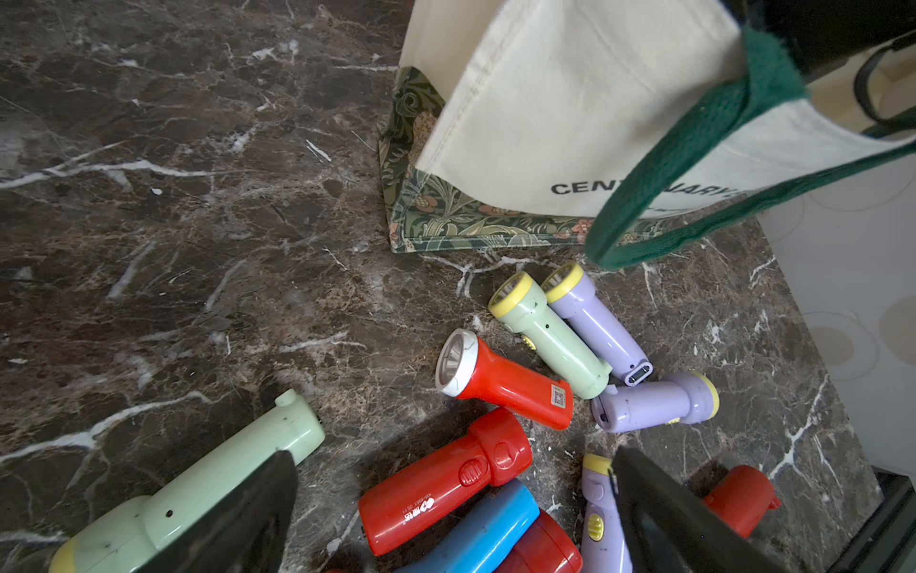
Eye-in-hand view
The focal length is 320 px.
Q1. Length of the lilac flashlight located at <679, 398>?
A) 6.8 cm B) 3.8 cm C) 12.3 cm D) 2.1 cm
A1. C) 12.3 cm

